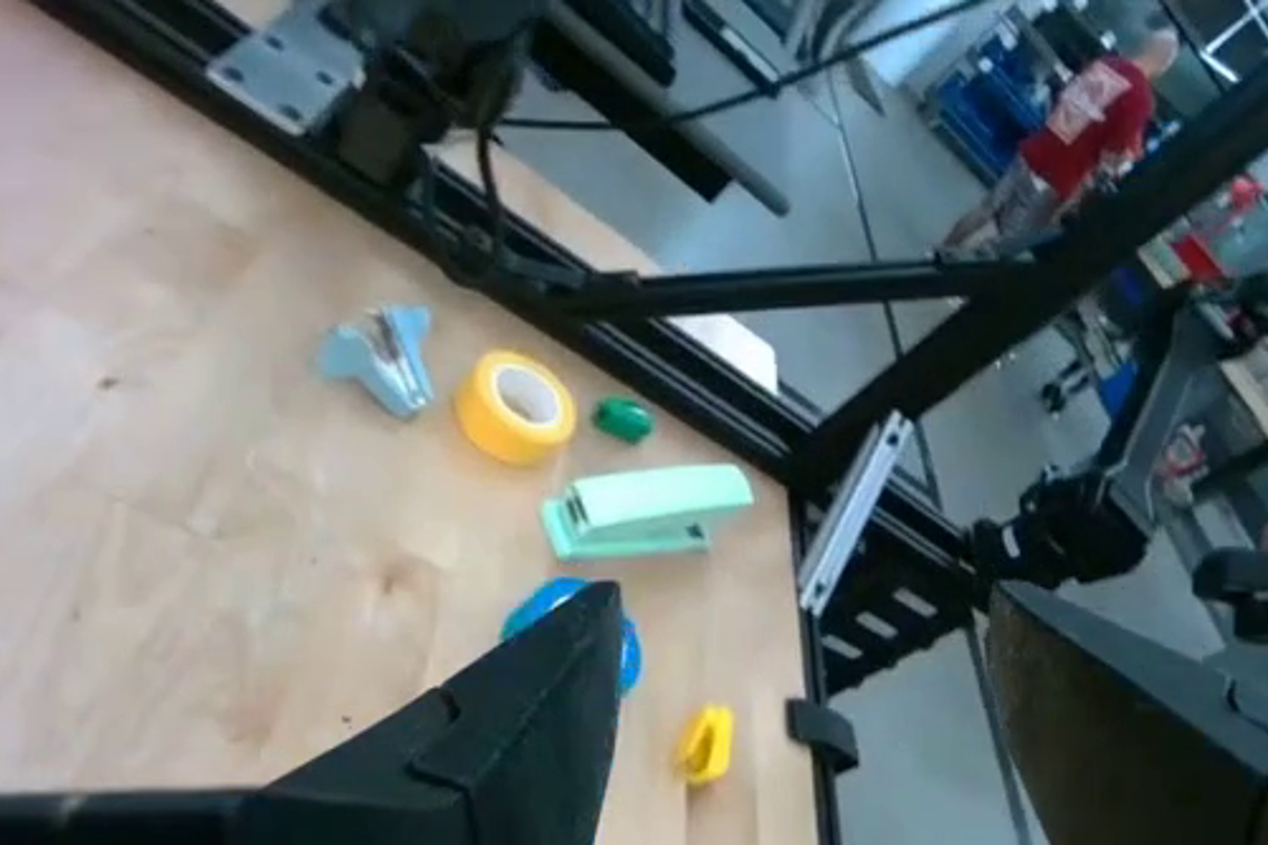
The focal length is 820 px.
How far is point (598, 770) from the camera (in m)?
0.092
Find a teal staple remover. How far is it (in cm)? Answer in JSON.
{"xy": [634, 514], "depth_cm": 42.6}
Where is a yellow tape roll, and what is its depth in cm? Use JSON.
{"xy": [509, 403], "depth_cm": 43.7}
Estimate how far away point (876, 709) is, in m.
2.017
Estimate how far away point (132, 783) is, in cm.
25.0
